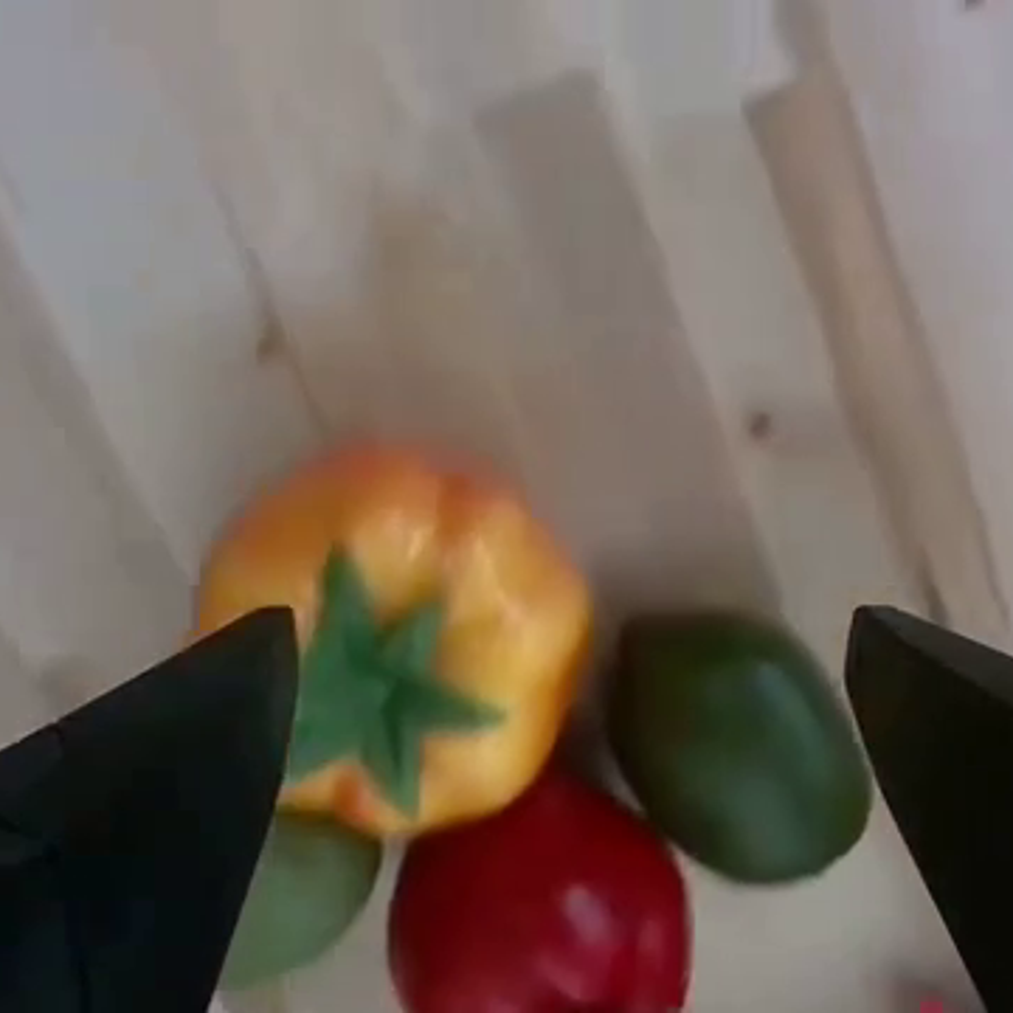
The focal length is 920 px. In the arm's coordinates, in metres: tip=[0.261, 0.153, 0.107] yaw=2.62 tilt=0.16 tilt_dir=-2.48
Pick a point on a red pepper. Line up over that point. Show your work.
Red pepper: at (544, 904)
Going straight down, the gripper lands at: (526, 473)
Gap right in the picture ≈ 0.000 m
Gap up in the picture ≈ -0.078 m
Picture right, in the arm's axes = (cos(yaw), sin(yaw)) = (cos(2.62), sin(2.62)) = (-0.867, 0.498)
Picture up, in the arm's axes = (-sin(yaw), cos(yaw)) = (-0.498, -0.867)
Move = gap right * picture right + gap up * picture up = 0.000 * (-0.867, 0.498) + (-0.078) * (-0.498, -0.867) = (0.039, 0.068) m
Goal = tip + move = (0.261, 0.153) + (0.039, 0.068) = (0.300, 0.221) m
Length of the move = sqrt(0.039^2 + 0.068^2) = 0.078 m
Lined up to begin with (within 0.02 m)? 0.078 >= 0.02, so no
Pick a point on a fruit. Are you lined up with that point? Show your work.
Fruit: at (730, 730)
Going straight down, the gripper lands at: (526, 473)
Gap right in the picture ≈ 0.042 m
Gap up in the picture ≈ -0.051 m
Picture right, in the arm's axes = (cos(yaw), sin(yaw)) = (cos(2.62), sin(2.62)) = (-0.867, 0.498)
Picture up, in the arm's axes = (-sin(yaw), cos(yaw)) = (-0.498, -0.867)
Move = gap right * picture right + gap up * picture up = 0.042 * (-0.867, 0.498) + (-0.051) * (-0.498, -0.867) = (-0.011, 0.065) m
Goal = tip + move = (0.261, 0.153) + (-0.011, 0.065) = (0.250, 0.218) m
Length of the move = sqrt((-0.011)^2 + 0.065^2) = 0.066 m
Lined up (within 0.02 m)? 0.066 >= 0.02, so no
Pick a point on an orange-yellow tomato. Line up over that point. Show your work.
Orange-yellow tomato: at (443, 538)
Going straight down, the gripper lands at: (526, 473)
Gap right in the picture ≈ -0.019 m
Gap up in the picture ≈ -0.003 m
Picture right, in the arm's axes = (cos(yaw), sin(yaw)) = (cos(2.62), sin(2.62)) = (-0.867, 0.498)
Picture up, in the arm's axes = (-sin(yaw), cos(yaw)) = (-0.498, -0.867)
Move = gap right * picture right + gap up * picture up = -0.019 * (-0.867, 0.498) + (-0.003) * (-0.498, -0.867) = (0.018, -0.007) m
Goal = tip + move = (0.261, 0.153) + (0.018, -0.007) = (0.279, 0.146) m
Length of the move = sqrt(0.018^2 + (-0.007)^2) = 0.019 m
Lined up to begin with (within 0.02 m)? 0.019 < 0.02, so yes
